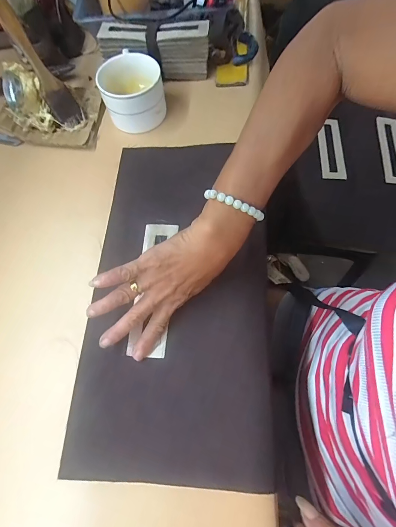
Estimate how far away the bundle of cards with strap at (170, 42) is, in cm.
43.3
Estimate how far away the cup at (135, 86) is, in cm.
40.6
